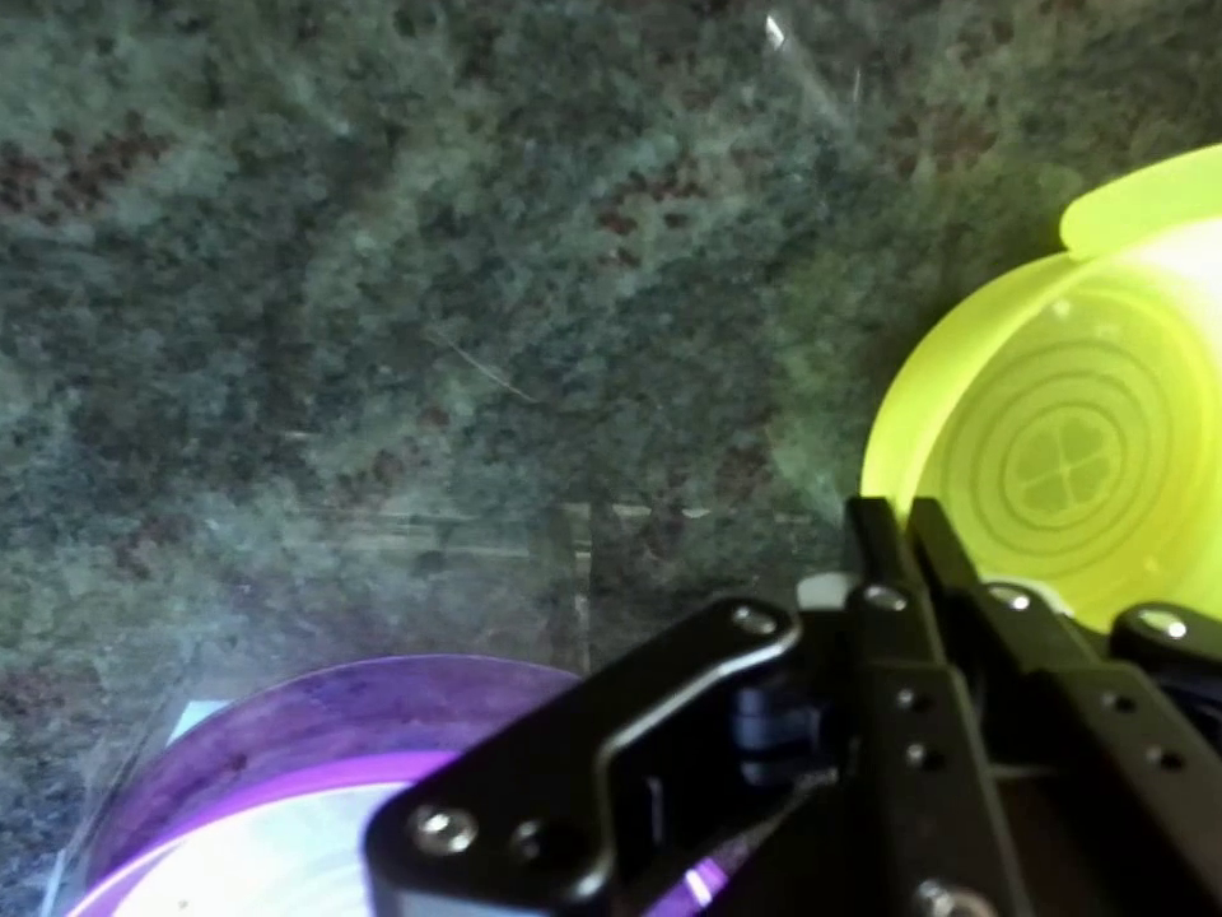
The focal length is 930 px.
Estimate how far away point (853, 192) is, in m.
0.188
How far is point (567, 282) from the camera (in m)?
0.186
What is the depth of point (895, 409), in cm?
19.1
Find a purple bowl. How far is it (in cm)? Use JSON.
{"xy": [392, 704], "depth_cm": 21.8}
